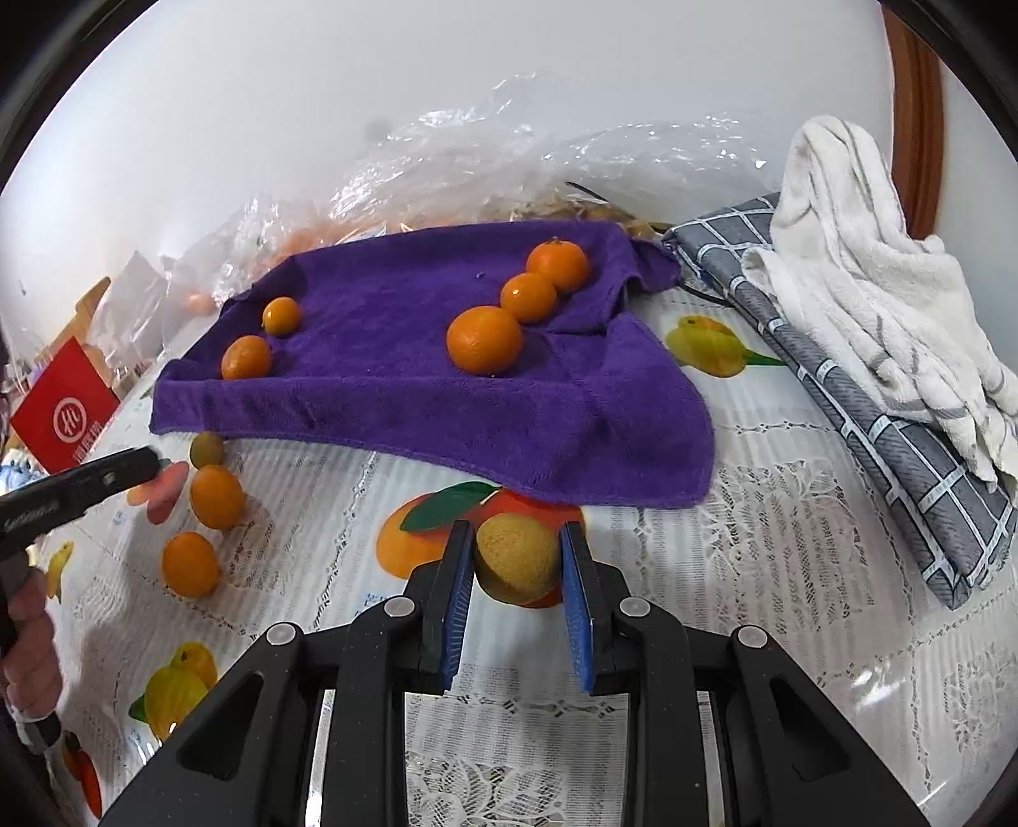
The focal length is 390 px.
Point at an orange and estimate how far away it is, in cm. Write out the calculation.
Location: (482, 337)
Opposite edges: (446, 340), (522, 340)
Size in pixels = 522 - 446 = 76 px
True size ≈ 3.9 cm
Distance = focal length × true size / size in pixels = 390 × 3.9 / 76 = 20.0 cm
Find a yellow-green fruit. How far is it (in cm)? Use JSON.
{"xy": [517, 563], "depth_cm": 9.9}
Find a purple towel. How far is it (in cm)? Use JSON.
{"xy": [595, 417], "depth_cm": 14.0}
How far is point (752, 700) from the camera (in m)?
0.045
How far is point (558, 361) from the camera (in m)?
0.203
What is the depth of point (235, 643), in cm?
11.8
